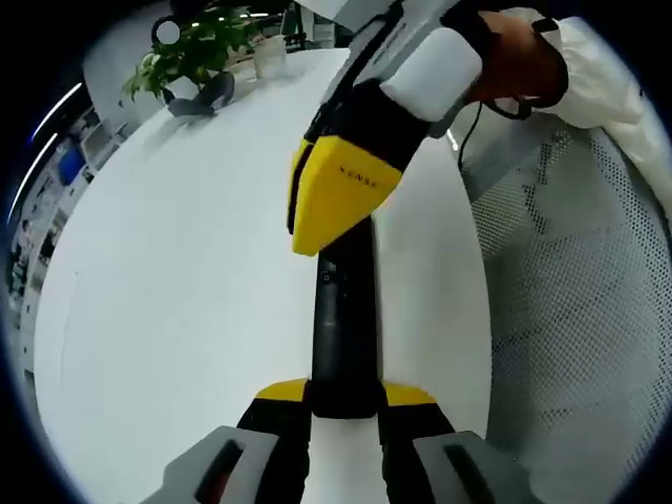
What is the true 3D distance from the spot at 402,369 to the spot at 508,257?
~5 inches

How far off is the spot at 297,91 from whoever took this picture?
~13 inches

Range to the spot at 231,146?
~10 inches

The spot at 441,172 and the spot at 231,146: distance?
~11 inches

